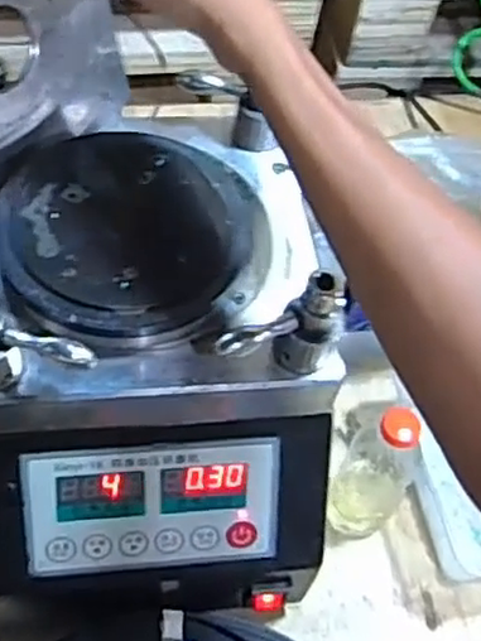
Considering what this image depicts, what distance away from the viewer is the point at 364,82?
1066 mm

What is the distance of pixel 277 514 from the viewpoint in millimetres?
533

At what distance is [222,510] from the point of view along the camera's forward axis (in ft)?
1.733

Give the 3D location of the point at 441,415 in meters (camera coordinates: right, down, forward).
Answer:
(0.083, 0.039, 0.357)

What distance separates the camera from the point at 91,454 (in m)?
0.492

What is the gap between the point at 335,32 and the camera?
3.455ft

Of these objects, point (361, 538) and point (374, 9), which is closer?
point (361, 538)

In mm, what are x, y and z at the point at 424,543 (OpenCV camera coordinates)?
(144, 174, 680)

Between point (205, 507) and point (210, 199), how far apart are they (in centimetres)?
18.9

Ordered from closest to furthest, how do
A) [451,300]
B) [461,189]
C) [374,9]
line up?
[451,300] → [461,189] → [374,9]

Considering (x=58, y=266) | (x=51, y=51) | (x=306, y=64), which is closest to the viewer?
(x=306, y=64)

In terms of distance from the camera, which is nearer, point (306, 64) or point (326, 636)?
point (306, 64)

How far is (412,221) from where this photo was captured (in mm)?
350

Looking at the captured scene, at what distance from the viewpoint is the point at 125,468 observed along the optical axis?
1.635 ft

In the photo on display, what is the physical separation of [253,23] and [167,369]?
0.192m

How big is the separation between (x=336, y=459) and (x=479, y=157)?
0.287 metres

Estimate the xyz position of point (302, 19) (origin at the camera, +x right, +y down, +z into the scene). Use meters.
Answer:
(0.076, -0.370, 1.010)

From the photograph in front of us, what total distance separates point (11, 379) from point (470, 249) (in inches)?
9.61

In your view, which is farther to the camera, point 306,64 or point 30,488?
point 30,488

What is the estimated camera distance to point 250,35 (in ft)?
1.249

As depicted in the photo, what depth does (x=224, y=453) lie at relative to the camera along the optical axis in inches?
20.06

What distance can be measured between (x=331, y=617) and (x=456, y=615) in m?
0.095
